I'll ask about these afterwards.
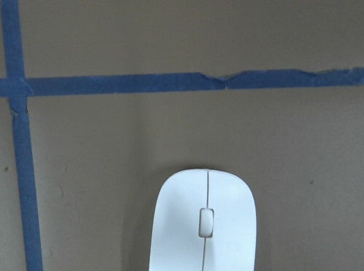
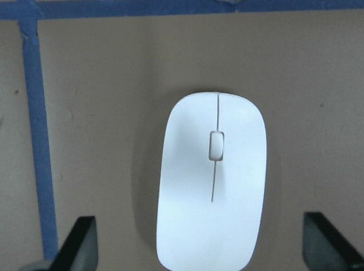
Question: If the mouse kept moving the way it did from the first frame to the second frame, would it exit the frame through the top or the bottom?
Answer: the top

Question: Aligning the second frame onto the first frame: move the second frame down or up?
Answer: down

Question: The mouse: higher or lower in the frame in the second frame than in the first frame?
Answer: higher

